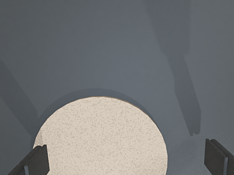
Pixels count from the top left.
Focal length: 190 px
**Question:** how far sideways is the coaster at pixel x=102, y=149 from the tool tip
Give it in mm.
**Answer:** 17 millimeters to the left

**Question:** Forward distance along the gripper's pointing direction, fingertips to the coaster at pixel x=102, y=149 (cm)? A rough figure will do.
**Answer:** ~1 centimeter

